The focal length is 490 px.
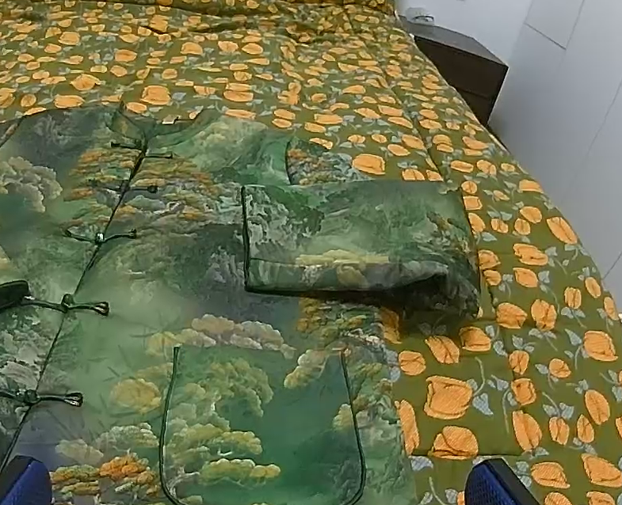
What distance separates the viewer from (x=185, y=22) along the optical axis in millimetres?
1193

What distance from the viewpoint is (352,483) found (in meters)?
0.30

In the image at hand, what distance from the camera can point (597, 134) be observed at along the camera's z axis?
150.4 cm

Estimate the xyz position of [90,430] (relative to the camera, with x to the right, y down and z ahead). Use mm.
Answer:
(-150, 120, 294)

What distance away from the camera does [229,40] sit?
3.477 feet

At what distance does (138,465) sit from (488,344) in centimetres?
36.0

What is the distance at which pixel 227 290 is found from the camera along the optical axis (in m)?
0.43

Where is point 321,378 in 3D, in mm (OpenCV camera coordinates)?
(9, 98, 370)

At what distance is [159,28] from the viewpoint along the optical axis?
1.10 metres

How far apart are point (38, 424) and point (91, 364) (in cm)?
6.6

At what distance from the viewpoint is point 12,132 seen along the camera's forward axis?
54.4cm

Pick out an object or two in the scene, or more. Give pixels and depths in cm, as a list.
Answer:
- green landscape-print jacket [123,347]: 35.6 cm

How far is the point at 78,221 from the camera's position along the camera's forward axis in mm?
467

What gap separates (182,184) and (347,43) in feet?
2.94

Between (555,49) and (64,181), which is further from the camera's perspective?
(555,49)

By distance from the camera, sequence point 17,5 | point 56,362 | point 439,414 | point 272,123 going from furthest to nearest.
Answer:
point 17,5
point 272,123
point 439,414
point 56,362

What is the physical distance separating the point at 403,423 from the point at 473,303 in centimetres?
13.5

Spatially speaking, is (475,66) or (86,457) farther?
(475,66)
